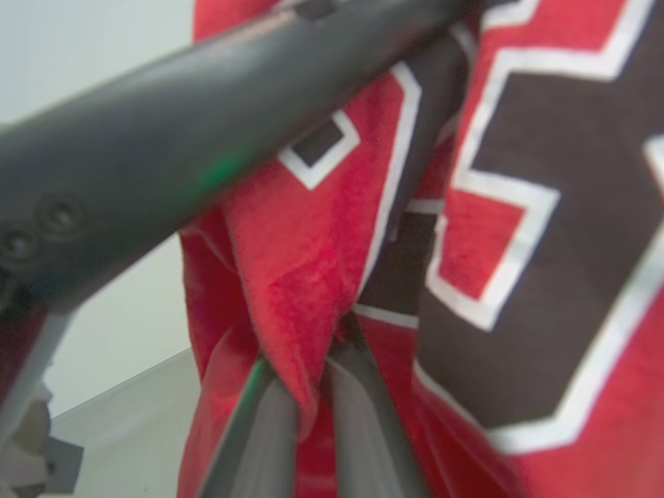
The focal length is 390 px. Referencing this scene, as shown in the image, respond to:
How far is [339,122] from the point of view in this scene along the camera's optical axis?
7.7 cm

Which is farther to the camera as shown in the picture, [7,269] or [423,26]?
[423,26]

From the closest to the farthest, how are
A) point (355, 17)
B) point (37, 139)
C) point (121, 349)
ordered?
point (37, 139) → point (355, 17) → point (121, 349)

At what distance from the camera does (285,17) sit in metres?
0.068

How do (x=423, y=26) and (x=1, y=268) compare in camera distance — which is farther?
(x=423, y=26)

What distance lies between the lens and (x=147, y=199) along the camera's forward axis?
59 millimetres

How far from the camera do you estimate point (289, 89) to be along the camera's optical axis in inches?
2.70

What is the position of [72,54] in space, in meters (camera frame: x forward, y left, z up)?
(0.528, 0.369, 0.278)

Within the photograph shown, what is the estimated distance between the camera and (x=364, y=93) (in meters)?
0.078

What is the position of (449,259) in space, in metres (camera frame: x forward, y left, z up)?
(0.070, -0.020, -0.002)

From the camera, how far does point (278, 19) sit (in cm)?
6.8

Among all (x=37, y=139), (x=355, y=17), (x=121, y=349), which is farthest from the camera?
(x=121, y=349)

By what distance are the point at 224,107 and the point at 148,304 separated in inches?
29.44

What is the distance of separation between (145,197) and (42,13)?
0.645 meters

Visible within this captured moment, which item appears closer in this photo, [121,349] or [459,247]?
[459,247]

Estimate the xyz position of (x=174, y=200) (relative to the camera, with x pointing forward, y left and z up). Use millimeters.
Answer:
(62, 26, 8)

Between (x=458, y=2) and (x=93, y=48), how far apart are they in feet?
2.108

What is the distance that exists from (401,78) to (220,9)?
1.43 inches

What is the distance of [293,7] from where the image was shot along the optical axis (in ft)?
0.229

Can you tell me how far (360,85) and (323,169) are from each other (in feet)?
0.057

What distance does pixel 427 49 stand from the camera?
7.7cm

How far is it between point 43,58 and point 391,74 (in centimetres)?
64.1

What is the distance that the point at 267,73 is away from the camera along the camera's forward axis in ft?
0.217
